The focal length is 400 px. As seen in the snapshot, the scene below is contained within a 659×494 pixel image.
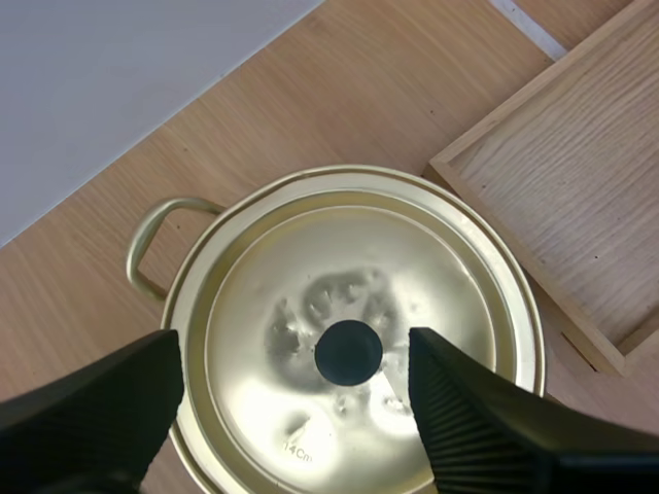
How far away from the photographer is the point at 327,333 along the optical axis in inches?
6.28

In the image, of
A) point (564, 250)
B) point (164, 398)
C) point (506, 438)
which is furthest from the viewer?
point (564, 250)

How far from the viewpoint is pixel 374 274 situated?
7.16 inches

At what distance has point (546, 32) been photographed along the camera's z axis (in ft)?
0.908

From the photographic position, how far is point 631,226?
0.792 ft

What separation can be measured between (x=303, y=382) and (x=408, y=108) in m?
0.194

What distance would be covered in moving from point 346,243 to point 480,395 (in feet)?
0.394

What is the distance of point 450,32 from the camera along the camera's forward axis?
11.08 inches

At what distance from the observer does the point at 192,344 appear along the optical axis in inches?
7.21

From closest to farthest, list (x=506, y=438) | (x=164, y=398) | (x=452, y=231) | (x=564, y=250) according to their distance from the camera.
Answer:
(x=506, y=438) < (x=164, y=398) < (x=452, y=231) < (x=564, y=250)

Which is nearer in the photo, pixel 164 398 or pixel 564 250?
pixel 164 398

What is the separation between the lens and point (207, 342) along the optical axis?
0.185 m

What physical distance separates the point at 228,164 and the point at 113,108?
98 mm

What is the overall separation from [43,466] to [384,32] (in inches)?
11.87

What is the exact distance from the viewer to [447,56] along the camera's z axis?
10.96 inches

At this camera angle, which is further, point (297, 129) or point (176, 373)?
point (297, 129)

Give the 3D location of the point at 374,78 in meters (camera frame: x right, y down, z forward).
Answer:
(0.026, -0.117, 0.279)

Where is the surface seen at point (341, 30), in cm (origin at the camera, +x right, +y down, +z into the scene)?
(0.3, -15.6, 28.7)

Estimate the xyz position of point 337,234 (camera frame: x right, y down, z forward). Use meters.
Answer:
(0.000, -0.006, 0.189)

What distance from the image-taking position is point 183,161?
10.91 inches

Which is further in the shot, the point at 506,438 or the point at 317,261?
the point at 317,261

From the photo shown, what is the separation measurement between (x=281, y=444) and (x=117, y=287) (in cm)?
16.2

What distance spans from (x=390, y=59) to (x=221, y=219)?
0.583 feet
